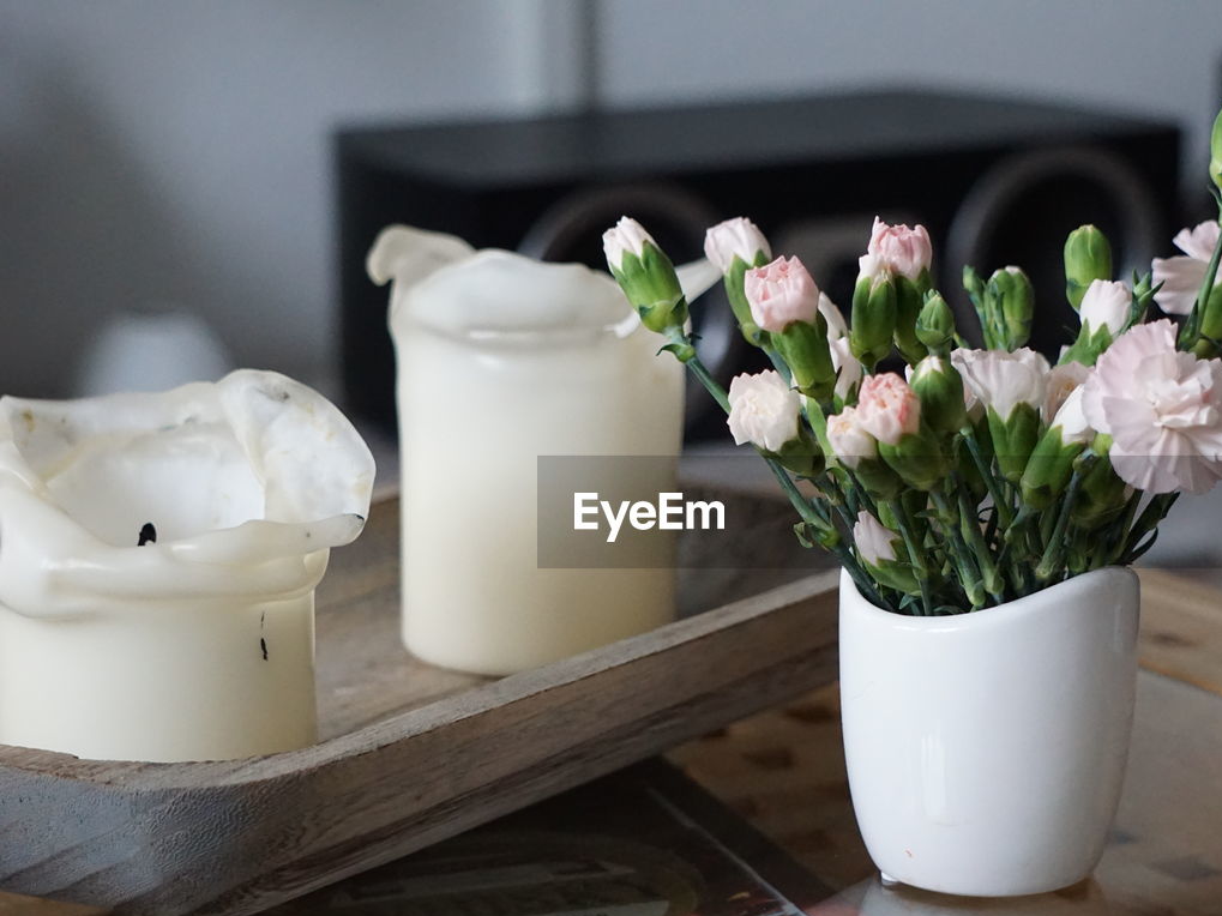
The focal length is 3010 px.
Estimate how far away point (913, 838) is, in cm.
81.9
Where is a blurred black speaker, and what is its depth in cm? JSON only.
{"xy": [760, 179], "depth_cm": 161.5}
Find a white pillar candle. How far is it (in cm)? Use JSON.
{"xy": [494, 433], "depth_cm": 91.9}
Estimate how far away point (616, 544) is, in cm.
93.3
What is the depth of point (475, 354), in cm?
91.6
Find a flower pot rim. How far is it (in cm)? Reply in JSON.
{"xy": [993, 612], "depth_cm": 78.7}
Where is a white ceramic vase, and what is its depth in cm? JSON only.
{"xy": [991, 734], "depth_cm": 79.7}
